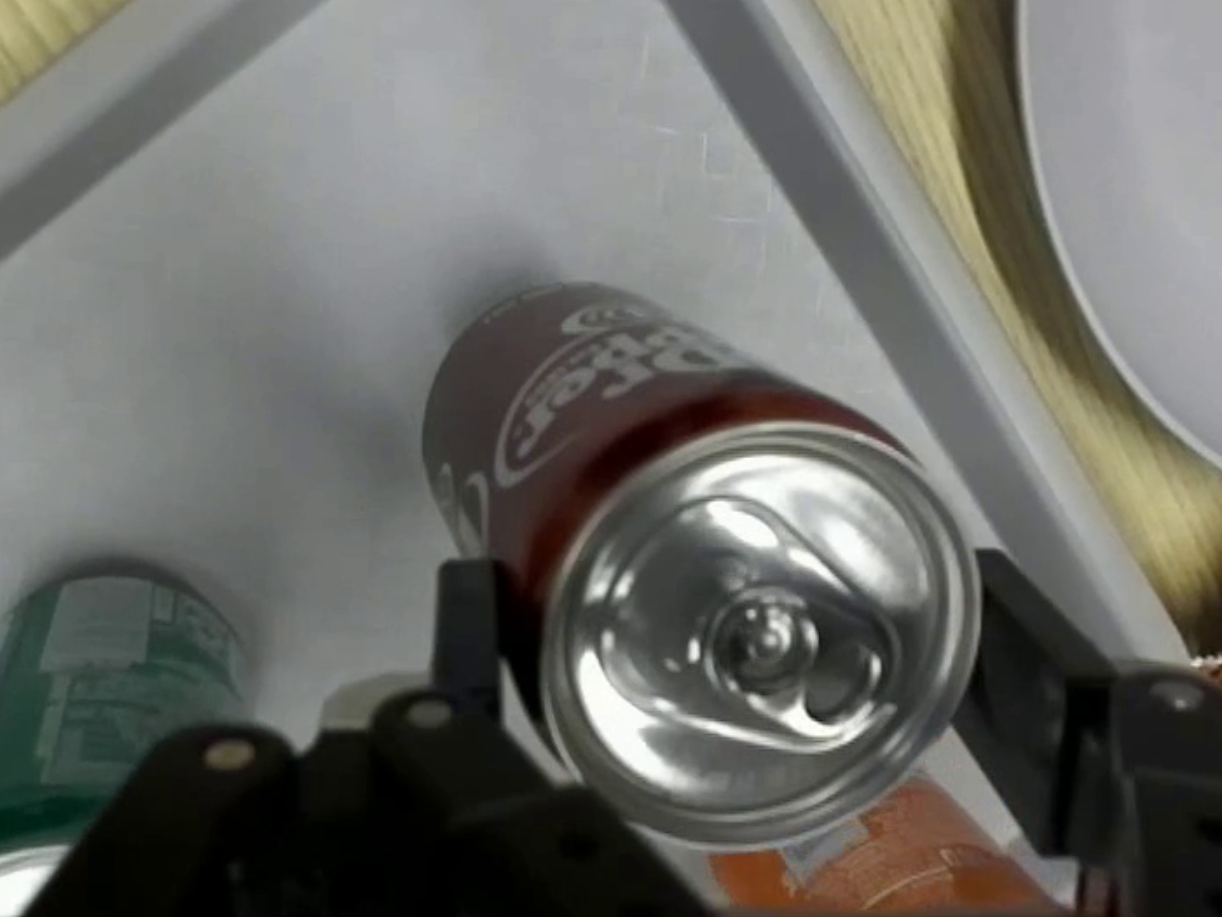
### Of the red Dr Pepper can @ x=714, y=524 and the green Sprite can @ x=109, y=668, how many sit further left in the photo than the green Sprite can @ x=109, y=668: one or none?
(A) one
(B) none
(B) none

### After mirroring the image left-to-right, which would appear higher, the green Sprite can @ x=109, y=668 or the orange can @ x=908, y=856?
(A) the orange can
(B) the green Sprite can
(B) the green Sprite can

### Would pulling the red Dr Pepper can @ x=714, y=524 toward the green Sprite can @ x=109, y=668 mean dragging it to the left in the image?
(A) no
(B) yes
(B) yes

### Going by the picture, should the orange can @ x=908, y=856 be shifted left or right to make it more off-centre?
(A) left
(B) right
(B) right

